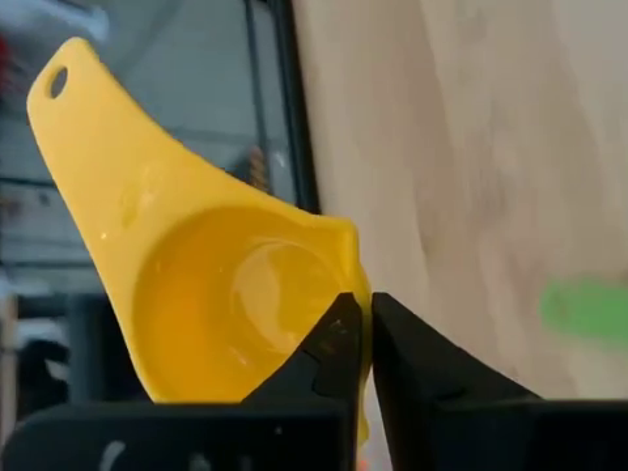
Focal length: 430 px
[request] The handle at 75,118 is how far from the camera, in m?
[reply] 0.130 m
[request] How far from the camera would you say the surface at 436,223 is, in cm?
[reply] 34.2 cm
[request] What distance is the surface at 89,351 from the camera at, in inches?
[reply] 84.0 in
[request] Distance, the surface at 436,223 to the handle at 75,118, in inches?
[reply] 10.8 in
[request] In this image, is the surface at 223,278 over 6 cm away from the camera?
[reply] yes
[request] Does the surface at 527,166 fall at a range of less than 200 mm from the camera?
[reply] no
